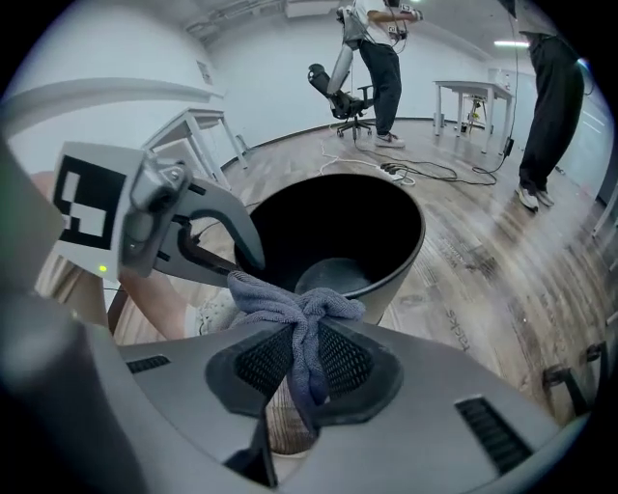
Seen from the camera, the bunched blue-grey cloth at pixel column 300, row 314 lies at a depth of 0.10 metres.
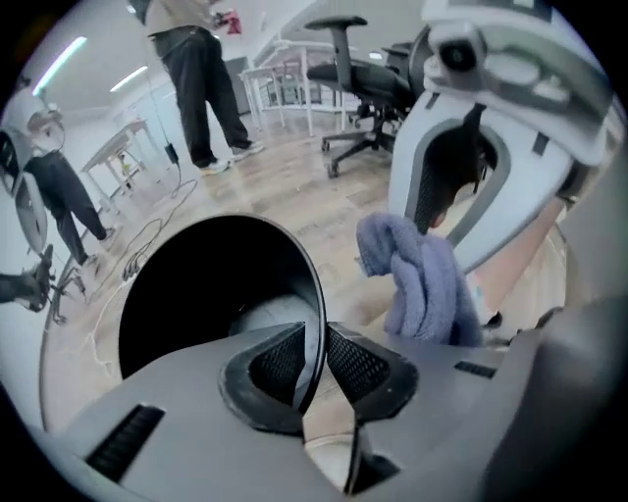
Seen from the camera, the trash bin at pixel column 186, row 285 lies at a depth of 0.15 metres.
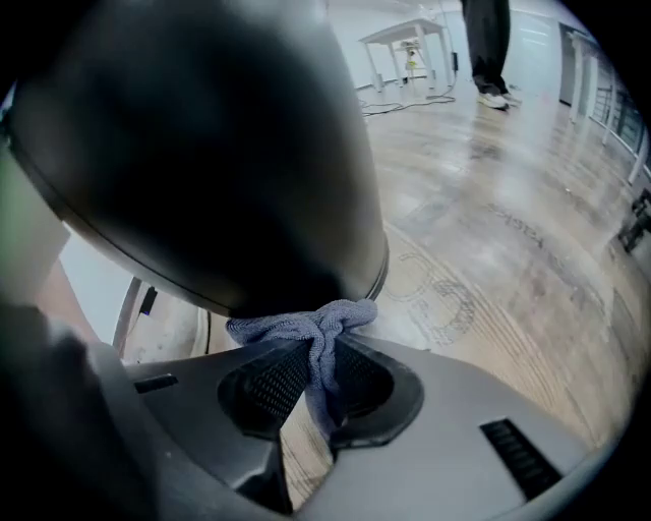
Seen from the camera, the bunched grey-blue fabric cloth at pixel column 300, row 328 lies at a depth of 0.10 metres.
